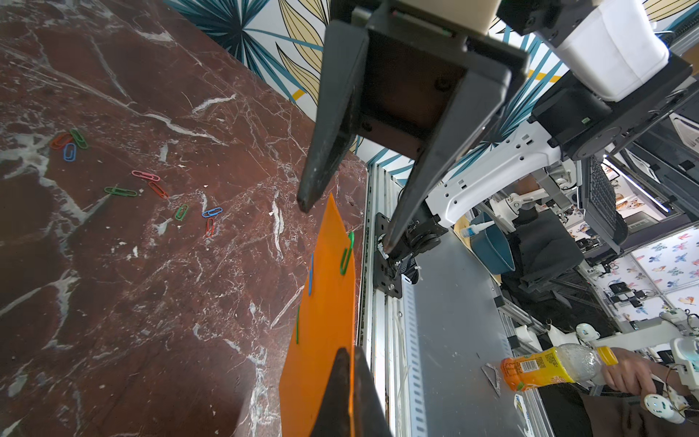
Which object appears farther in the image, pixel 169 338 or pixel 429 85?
pixel 169 338

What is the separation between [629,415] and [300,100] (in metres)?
1.214

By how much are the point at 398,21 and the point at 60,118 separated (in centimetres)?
39.9

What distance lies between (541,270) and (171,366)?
2.395 m

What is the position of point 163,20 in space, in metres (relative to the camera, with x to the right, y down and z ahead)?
(-0.374, -0.372, 0.493)

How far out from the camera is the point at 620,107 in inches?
11.87

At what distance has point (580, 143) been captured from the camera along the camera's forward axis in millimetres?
332

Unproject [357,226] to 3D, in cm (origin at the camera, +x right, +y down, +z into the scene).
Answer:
(1.9, 1.9, 54.4)

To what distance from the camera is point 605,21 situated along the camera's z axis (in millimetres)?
216

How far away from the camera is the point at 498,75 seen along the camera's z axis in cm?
11.3

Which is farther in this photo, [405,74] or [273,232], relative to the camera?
[273,232]

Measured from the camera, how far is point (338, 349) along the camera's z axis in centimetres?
9.6

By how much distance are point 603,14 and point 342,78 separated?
0.264 meters

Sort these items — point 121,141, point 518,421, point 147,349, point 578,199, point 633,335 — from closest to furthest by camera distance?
point 147,349 < point 121,141 < point 518,421 < point 578,199 < point 633,335

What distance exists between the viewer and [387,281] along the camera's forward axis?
1.601 ft

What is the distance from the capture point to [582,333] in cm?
80.2

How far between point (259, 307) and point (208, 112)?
337 mm

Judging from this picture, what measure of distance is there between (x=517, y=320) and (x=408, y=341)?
22.85 inches

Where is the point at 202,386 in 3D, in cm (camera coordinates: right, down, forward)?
(-14.6, 15.7, 24.3)

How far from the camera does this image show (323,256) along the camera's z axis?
0.145 m

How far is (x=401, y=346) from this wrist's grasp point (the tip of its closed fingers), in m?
0.389

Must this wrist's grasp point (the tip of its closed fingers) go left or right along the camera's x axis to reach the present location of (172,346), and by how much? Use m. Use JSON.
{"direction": "left", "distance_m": 0.177}

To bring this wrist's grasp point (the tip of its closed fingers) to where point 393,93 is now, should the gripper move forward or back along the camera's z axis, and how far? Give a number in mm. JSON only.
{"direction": "forward", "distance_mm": 41}

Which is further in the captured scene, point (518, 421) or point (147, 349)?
point (518, 421)

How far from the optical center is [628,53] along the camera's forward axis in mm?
249

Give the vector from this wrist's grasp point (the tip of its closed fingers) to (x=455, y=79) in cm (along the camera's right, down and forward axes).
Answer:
(5.0, -11.1, 2.0)

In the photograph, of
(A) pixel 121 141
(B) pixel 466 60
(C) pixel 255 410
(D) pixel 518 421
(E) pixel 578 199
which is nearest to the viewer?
(B) pixel 466 60
